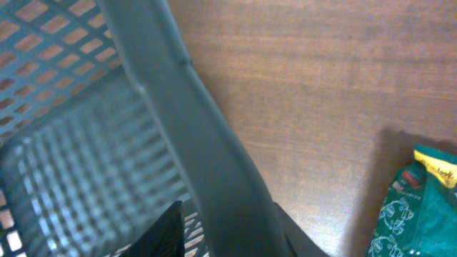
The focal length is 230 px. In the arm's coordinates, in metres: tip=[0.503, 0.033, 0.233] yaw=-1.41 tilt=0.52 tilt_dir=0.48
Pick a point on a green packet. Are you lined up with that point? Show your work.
Green packet: pixel (415, 232)
Where the gripper would land: (257, 163)
Offset right in the picture ≈ 0.165 m
Offset up in the picture ≈ -0.062 m
Picture right, in the arm's axes = (cos(yaw), sin(yaw)) = (cos(-1.41), sin(-1.41)) = (0.160, -0.987)
Picture up, in the arm's axes = (-sin(yaw), cos(yaw)) = (0.987, 0.160)
Move = offset right × picture right + offset up × picture up = 0.165 × (0.160, -0.987) + (-0.062) × (0.987, 0.160) = (-0.035, -0.173) m
Goal = tip + move = (0.503, 0.033) + (-0.035, -0.173) = (0.468, -0.140) m
Length of the move = √((-0.035)² + (-0.173)²) = 0.177 m
Lined up (within 0.02 m)? 0.177 ≥ 0.02, so no
